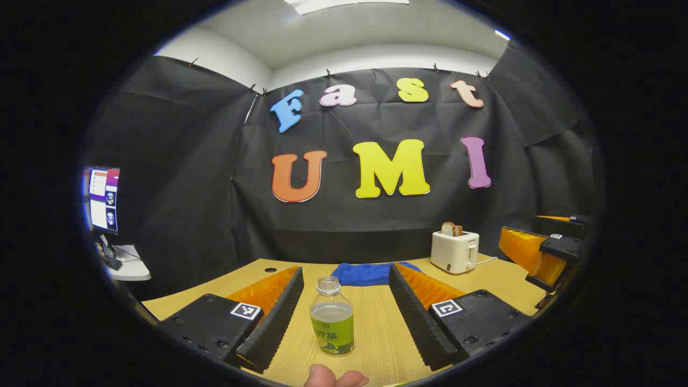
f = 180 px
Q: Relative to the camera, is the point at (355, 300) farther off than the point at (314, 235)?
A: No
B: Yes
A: A
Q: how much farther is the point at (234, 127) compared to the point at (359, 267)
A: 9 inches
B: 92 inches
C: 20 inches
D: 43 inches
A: A
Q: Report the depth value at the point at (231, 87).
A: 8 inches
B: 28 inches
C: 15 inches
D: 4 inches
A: B
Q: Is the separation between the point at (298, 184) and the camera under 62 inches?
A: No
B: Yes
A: B
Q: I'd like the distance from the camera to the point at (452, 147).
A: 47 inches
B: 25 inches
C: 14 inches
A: B
